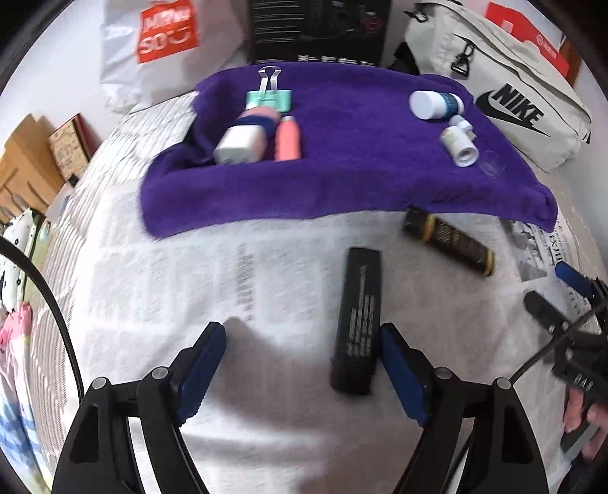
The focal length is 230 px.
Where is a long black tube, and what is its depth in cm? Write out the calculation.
Location: (357, 319)
Edges: (338, 318), (380, 325)
Apparent size = sqrt((380 - 338)^2 + (325 - 318)^2) = 43 px
Physical size ≈ 2.1 cm
Depth = focal length * physical size / apparent size = 230 * 2.1 / 43 = 11.2 cm
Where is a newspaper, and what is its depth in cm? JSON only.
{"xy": [243, 288], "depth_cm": 12.8}
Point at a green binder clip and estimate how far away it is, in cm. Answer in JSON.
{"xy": [268, 98], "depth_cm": 18.8}
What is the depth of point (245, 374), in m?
0.107
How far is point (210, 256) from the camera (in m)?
0.137
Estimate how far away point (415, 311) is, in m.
0.122
